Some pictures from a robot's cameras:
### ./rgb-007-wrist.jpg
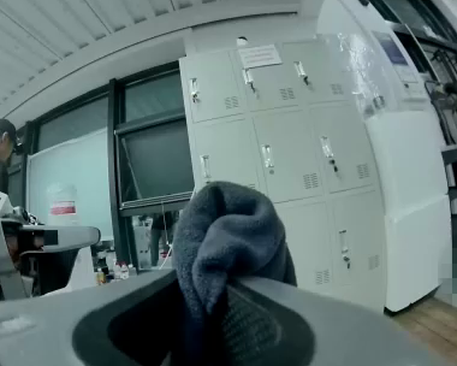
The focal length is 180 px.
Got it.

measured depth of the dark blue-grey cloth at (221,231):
0.09m
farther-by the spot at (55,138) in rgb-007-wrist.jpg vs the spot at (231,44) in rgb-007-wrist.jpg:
0.33m
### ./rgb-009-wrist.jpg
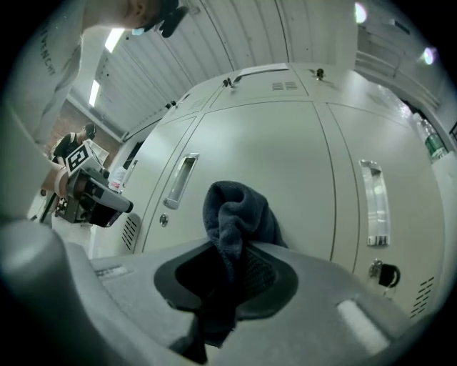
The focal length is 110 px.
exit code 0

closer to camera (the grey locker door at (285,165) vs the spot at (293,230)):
the spot at (293,230)
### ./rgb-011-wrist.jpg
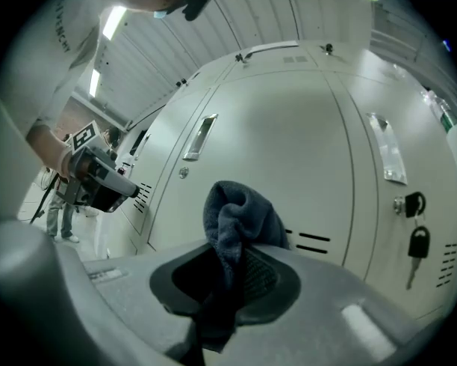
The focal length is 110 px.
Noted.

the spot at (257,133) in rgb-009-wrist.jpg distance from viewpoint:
0.17m
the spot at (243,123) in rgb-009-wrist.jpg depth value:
0.19m
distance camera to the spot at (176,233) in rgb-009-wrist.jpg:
0.14m
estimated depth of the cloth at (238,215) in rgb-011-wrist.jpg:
0.09m
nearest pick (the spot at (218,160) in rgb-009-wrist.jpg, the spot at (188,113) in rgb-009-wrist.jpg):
the spot at (218,160) in rgb-009-wrist.jpg
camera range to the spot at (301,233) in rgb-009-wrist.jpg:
0.09m
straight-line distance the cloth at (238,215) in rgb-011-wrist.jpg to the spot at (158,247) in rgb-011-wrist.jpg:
0.16m
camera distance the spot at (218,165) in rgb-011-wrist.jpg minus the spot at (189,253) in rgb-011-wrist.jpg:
0.08m
